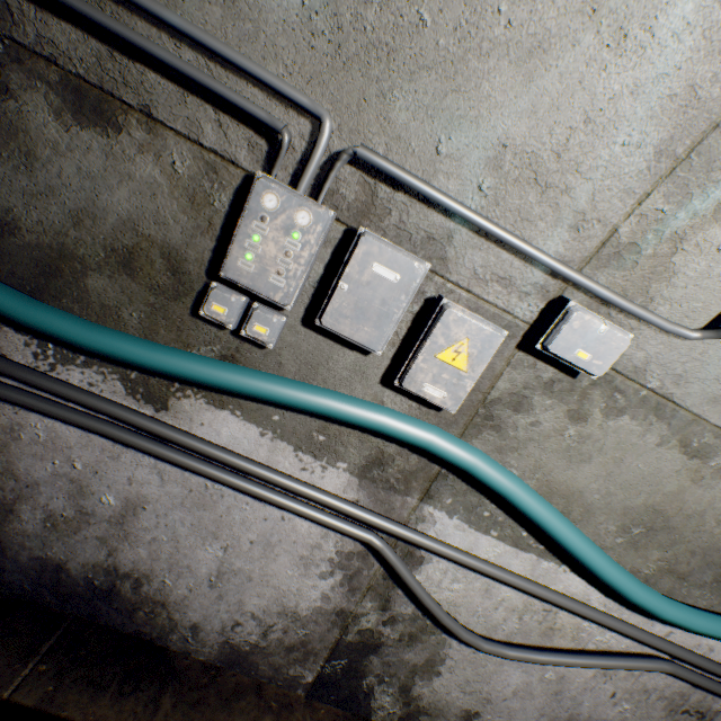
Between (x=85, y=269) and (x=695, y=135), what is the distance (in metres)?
2.17

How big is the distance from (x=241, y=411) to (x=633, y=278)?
169 centimetres

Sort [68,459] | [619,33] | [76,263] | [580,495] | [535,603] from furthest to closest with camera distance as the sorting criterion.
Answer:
1. [535,603]
2. [580,495]
3. [68,459]
4. [76,263]
5. [619,33]

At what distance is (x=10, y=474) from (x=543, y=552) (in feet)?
8.34

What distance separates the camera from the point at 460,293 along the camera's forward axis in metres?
1.47

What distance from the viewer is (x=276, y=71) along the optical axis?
120 cm

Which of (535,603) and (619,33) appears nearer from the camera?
(619,33)

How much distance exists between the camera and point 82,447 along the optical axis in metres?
1.61

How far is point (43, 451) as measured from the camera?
160cm

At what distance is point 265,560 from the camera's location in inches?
70.1

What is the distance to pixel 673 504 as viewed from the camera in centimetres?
178

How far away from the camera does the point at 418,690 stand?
198 cm

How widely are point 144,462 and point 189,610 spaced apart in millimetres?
815

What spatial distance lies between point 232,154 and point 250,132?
0.10 m

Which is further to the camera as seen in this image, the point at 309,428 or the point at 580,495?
the point at 580,495

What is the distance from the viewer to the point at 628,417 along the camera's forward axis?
1.64 metres

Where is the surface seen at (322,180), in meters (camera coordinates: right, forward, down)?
(-0.13, 1.29, -0.64)

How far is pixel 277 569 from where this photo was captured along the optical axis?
5.88ft

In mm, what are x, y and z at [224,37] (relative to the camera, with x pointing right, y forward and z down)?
(-437, 1159, -1038)

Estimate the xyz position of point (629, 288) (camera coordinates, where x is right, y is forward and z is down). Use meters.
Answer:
(1.05, 1.40, -0.28)

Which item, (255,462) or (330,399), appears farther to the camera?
(255,462)

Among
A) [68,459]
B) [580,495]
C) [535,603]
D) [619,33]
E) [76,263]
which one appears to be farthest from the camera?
[535,603]

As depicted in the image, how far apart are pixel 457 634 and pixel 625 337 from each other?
5.22 ft
